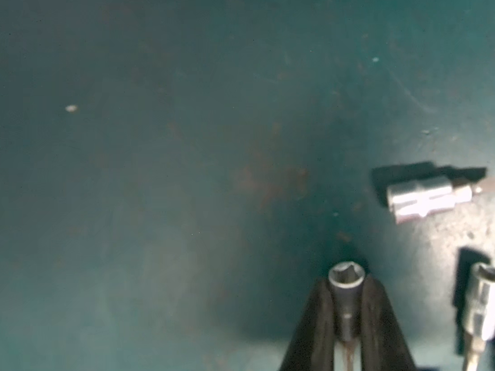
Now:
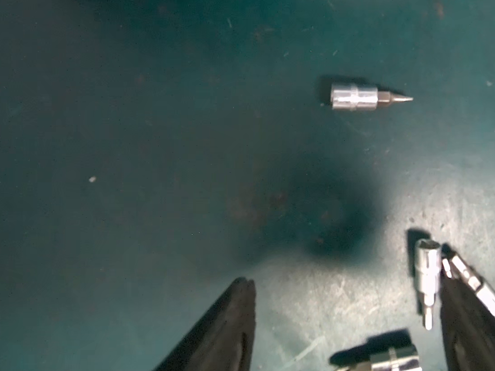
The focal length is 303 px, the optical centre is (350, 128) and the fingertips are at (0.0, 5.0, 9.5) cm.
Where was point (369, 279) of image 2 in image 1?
[401, 299]
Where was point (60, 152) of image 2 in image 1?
[34, 68]
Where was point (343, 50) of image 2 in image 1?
out of view
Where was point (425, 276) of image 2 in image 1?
[478, 313]
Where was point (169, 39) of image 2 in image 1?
out of view
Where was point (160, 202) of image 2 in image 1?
[150, 153]
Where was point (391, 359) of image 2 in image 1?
out of view
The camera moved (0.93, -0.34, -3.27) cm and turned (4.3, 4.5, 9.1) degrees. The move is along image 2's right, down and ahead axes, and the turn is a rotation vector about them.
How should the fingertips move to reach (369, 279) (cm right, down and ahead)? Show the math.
In image 1: (401, 299)
Lens distortion: small
Corrected for the turn = (401, 299) rotated by (-4.3, -4.5, -9.1) degrees = (408, 319)
Disparity in y = 319 - 279 = 40 px
Pixels from centre = 319 - 128 = 191 px
Depth = (focal length * move down - pixels from centre * move ahead) / disparity = (303 * (-0.34) - 191 * (-3.27)) / 40 = (-103.02 - (-624.57)) / 40 = 521.55 / 40 = 13.0 cm
Right of the camera ~ 0.8 cm
Down from the camera ~ 6.1 cm
Offset = (right, down, depth) - fingertips = (0.8, 6.1, 13.0) - (0.0, 5.0, 9.5) = (0.8, 1.1, 3.5) cm
Would the fingertips close on that exact spot? no
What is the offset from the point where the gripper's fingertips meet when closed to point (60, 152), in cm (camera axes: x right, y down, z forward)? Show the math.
In image 1: (34, 68)
Lens distortion: small
Corrected for the turn = (34, 68) rotated by (-4.3, -4.5, -9.1) degrees = (-22, 144)
Disparity in x = -22 - 60 = -82 px
Pixels from centre = -22 - 350 = -372 px
Depth = (focal length * move right - pixels from centre * move ahead) / disparity = (303 * 0.93 - (-372) * (-3.27)) / (-82) = (281.79 - 1216.44) / (-82) = -934.65 / (-82) = 11.4 cm
Right of the camera = (x - centre x) * depth / focal length = (60 - 350) * 11.4 / 303 = -10.9 cm
Down from the camera = (y - centre y) * depth / focal length = (152 - 128) * 11.4 / 303 = 0.9 cm
Offset = (right, down, depth) - fingertips = (-10.9, 0.9, 11.4) - (0.0, 5.0, 9.5) = (-10.9, -4.1, 1.9) cm
Would the fingertips close on that exact spot? no
